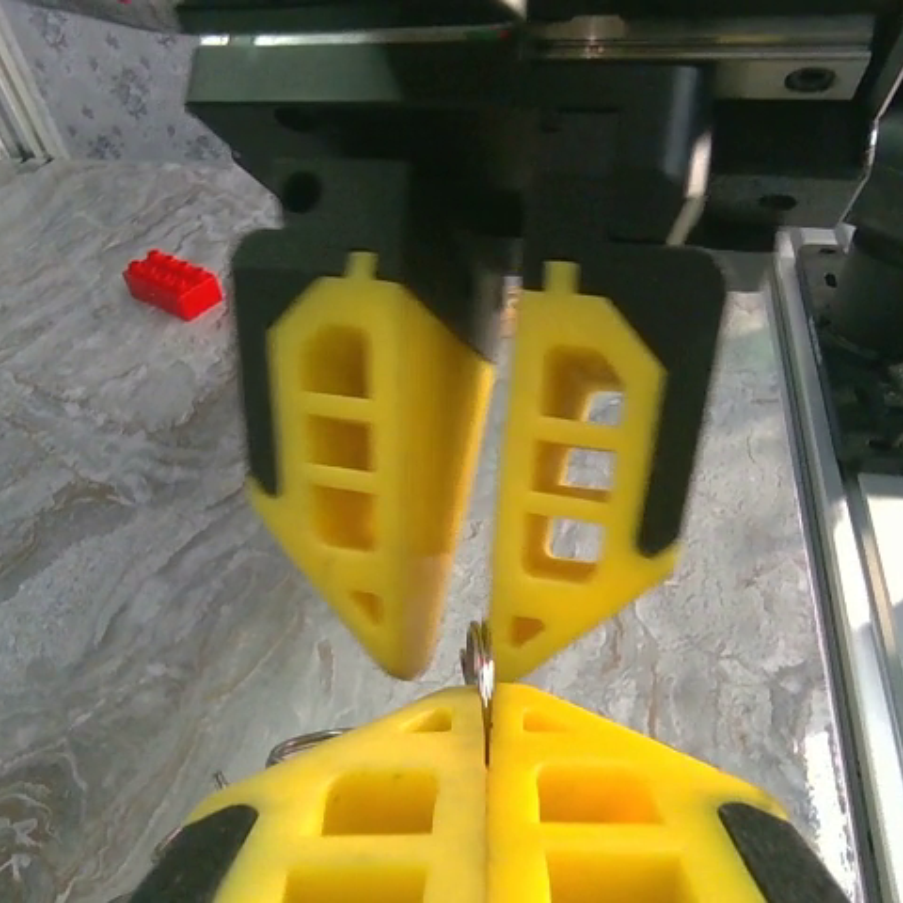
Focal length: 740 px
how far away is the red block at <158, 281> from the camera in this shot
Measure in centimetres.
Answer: The camera is 48.7 centimetres from the red block at <158, 281>.
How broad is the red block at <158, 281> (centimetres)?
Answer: About 3.4 centimetres.
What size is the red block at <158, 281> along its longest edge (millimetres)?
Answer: It's about 66 millimetres long.
